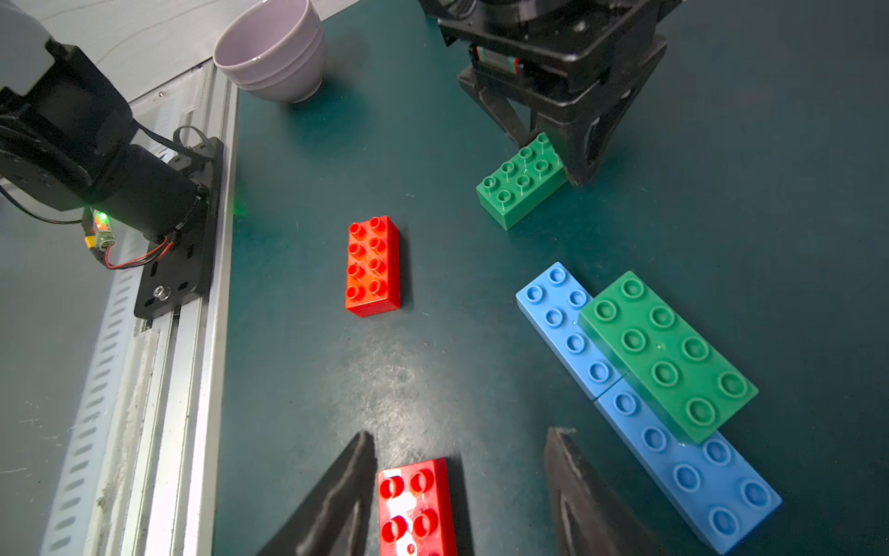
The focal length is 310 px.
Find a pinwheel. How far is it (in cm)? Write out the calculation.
Position in the image: (668, 356)
Endpoints: (614, 428), (714, 349)
Apparent size = sqrt((714 - 614)^2 + (428 - 349)^2) = 127 px
Actual size: about 5.4 cm
Distance from the camera = focal length * actual size / apparent size = 310 * 5.4 / 127 = 13.2 cm
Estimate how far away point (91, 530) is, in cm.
21.3
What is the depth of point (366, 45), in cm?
39.3
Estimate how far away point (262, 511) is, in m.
0.190
